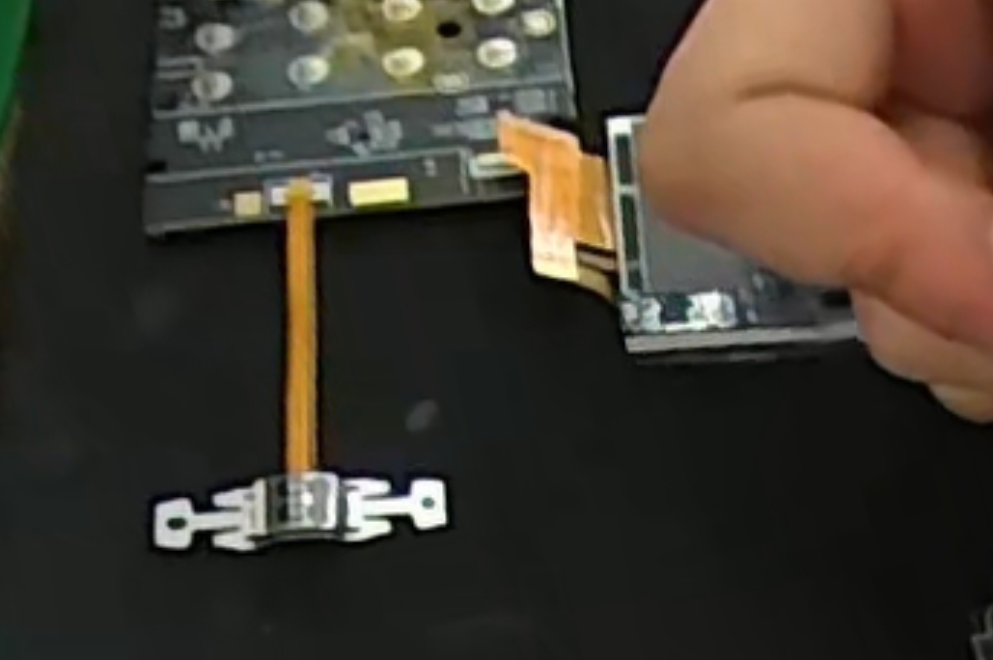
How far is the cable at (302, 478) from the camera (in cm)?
22.7
